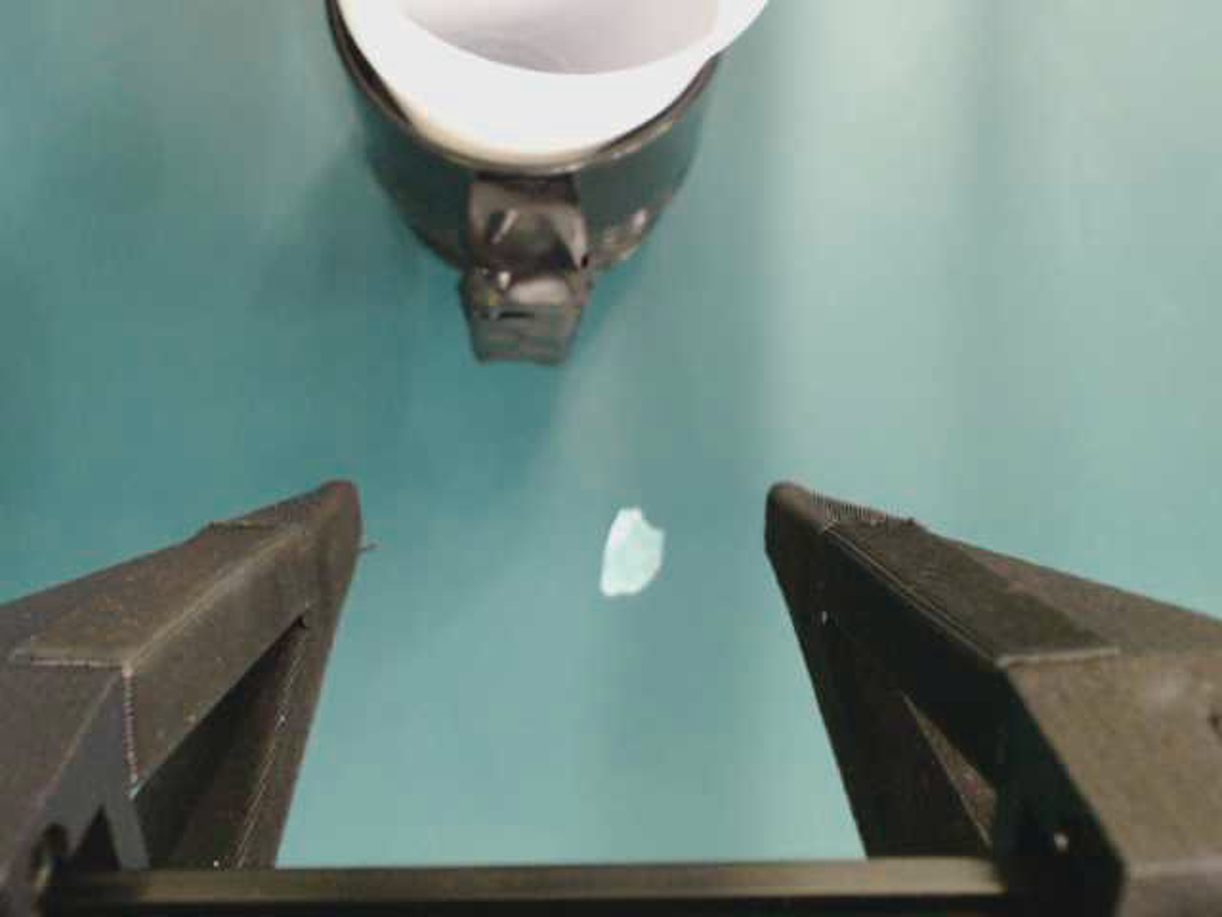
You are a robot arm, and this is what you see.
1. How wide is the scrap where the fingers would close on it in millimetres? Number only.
13
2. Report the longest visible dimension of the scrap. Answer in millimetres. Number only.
19
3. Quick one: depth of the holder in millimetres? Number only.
209
